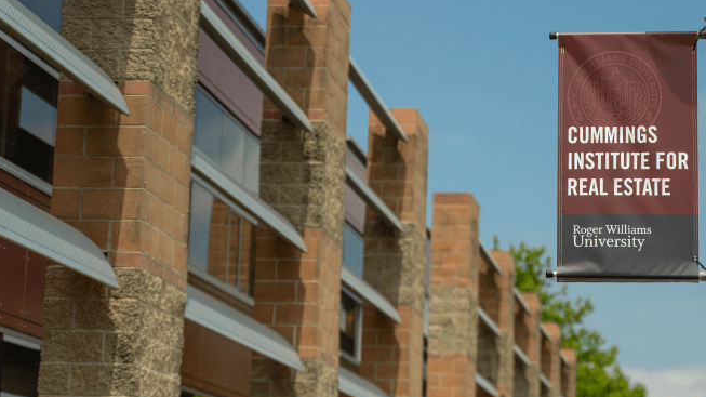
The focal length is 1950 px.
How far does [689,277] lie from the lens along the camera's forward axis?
19109 mm

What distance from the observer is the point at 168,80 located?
1811 cm

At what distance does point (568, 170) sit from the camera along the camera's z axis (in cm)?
1962

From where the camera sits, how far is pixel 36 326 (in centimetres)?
2185

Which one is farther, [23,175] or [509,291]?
[509,291]

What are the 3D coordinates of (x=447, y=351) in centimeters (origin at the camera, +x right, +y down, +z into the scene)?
(215, 349, 4455)

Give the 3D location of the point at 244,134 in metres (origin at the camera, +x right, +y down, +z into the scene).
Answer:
(-2.02, -1.19, 36.39)

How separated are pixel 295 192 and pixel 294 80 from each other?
1.82 meters

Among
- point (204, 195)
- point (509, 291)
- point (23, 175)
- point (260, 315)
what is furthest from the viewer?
point (509, 291)

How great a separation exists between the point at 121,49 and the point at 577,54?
5.21m

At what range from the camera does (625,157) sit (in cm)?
1946

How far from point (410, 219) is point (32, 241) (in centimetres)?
2290

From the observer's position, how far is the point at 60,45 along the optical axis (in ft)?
52.0

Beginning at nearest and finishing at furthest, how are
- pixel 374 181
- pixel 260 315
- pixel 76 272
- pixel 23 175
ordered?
1. pixel 76 272
2. pixel 23 175
3. pixel 260 315
4. pixel 374 181

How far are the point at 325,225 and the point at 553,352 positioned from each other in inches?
1971

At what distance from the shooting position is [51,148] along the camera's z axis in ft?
75.5

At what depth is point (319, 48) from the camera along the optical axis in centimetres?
2748

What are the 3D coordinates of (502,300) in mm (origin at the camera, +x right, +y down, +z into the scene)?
(4365, 2973, 56971)

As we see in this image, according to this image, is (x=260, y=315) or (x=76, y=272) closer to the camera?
(x=76, y=272)

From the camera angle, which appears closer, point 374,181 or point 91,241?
point 91,241

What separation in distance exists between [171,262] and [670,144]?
5.21 meters

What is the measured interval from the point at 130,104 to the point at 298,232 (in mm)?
9635

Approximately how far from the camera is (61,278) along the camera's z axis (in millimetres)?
16691
